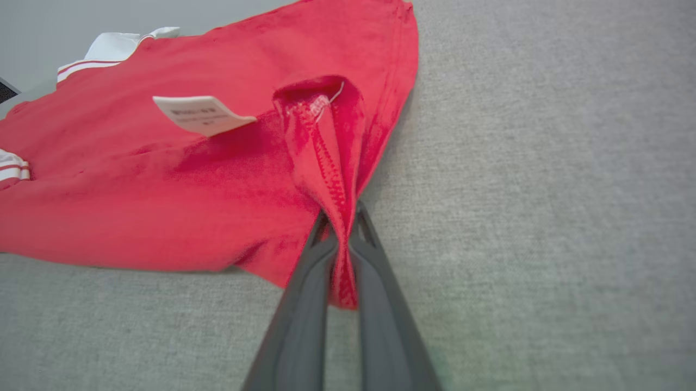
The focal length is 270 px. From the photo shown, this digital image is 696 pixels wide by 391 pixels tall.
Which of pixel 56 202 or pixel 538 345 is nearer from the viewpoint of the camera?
pixel 538 345

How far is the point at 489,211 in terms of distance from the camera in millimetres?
107

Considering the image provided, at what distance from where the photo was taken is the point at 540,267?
94 millimetres

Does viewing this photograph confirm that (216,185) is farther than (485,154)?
Yes

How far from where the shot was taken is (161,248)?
0.13 metres

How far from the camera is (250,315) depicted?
107mm

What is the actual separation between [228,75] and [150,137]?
0.07 meters

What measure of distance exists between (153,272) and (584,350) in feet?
0.58

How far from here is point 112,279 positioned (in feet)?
0.43

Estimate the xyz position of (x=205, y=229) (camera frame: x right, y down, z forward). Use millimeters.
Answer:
(-69, 19, 127)

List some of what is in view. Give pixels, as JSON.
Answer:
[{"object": "white label", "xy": [201, 113]}]

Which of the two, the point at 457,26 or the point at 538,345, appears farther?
the point at 457,26

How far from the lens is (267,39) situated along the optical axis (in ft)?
0.68

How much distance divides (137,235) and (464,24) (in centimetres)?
23.4

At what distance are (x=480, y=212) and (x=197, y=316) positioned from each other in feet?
0.42

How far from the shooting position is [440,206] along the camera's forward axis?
4.42 inches

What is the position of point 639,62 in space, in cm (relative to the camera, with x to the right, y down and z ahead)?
(15.4, -6.8, 13.0)

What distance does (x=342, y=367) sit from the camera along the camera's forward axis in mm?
92
